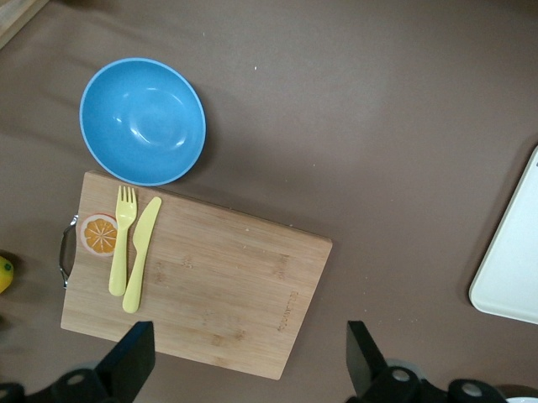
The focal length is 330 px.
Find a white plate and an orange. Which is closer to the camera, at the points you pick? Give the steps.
White plate: pixel (505, 285), depth ≈ 47.0 cm
Orange: pixel (99, 227), depth ≈ 41.7 cm
Compare the depths: 41.7 < 47.0
Answer: orange
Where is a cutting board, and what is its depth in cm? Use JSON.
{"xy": [232, 276], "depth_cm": 44.5}
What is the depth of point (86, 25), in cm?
36.8
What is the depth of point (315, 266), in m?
0.443
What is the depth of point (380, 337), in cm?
49.4
